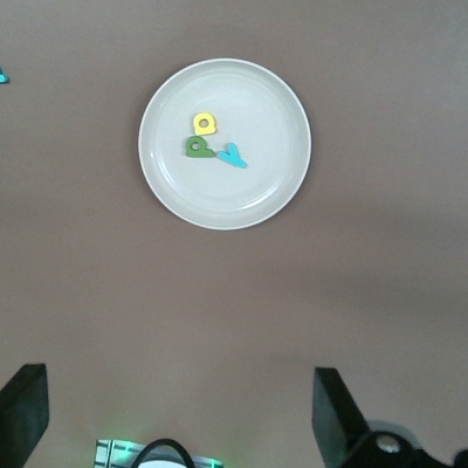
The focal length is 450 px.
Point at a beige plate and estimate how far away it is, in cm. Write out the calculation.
Position in the image: (272, 188)
Edges: (138, 144), (310, 144)
Size in pixels = 310 − 138 = 172 px
Physical size ≈ 19.9 cm
Distance from the camera = focal length × physical size ÷ size in pixels = 450 × 19.9 ÷ 172 = 52.1 cm
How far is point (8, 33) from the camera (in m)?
0.518
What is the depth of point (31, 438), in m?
0.137
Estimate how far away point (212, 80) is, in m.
0.515
